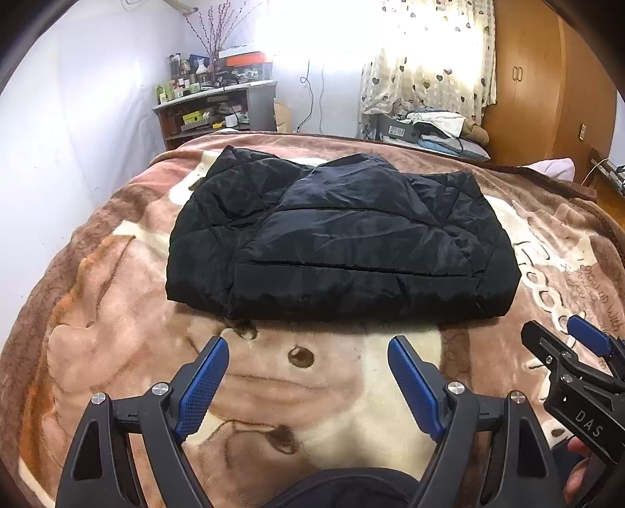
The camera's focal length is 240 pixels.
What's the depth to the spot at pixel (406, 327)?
11.3 in.
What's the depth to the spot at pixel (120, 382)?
8.2 in.
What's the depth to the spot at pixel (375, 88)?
43.4 in.
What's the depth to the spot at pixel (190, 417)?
2.7 in.
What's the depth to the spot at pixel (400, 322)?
11.5 in.
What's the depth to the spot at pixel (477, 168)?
27.3 in.
